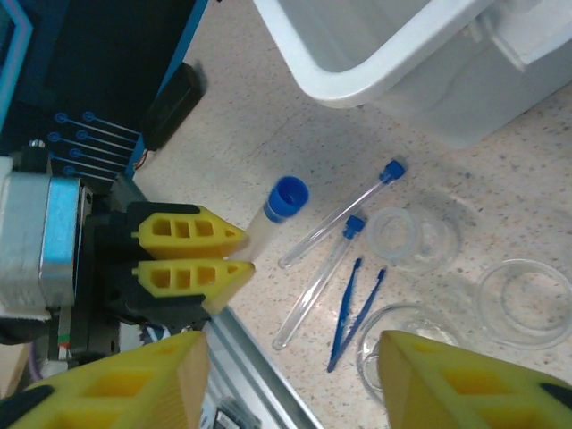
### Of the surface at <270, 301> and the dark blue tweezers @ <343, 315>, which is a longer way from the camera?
The surface at <270, 301>

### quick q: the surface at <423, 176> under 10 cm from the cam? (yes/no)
No

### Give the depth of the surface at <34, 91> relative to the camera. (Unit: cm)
55.2 cm

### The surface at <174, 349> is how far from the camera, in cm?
7.8 cm

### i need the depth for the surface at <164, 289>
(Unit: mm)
177 mm

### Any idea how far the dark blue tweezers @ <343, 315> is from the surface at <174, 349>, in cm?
26.0 cm

